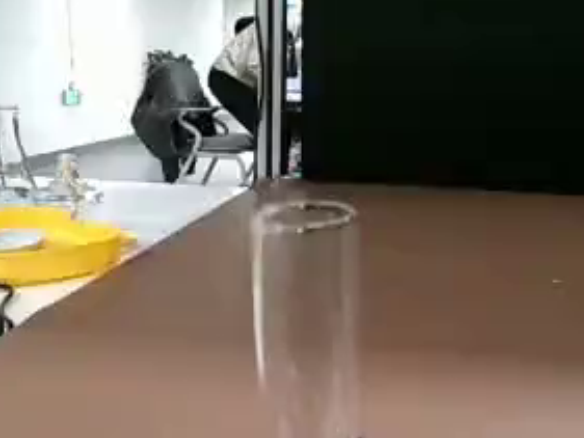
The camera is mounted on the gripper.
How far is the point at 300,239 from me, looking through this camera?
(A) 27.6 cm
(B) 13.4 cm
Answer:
(B) 13.4 cm
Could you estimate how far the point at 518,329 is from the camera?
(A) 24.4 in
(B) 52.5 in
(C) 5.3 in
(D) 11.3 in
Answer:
(A) 24.4 in
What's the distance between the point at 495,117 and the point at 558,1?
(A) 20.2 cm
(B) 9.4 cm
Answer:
(A) 20.2 cm
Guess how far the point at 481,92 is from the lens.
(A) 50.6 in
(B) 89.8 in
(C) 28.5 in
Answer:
(A) 50.6 in
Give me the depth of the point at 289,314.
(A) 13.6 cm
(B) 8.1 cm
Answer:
(A) 13.6 cm
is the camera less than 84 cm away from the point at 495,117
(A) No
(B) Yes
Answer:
(A) No
